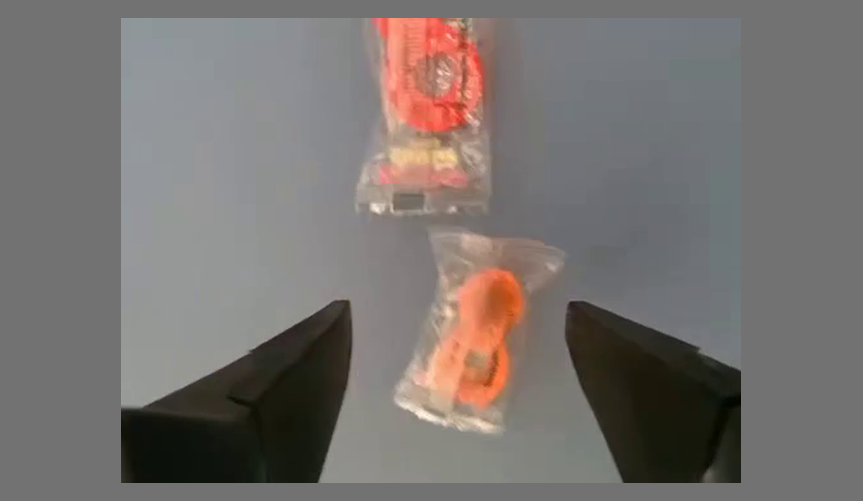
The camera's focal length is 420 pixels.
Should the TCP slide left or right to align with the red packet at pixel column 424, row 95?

left

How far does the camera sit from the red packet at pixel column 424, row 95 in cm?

10.4

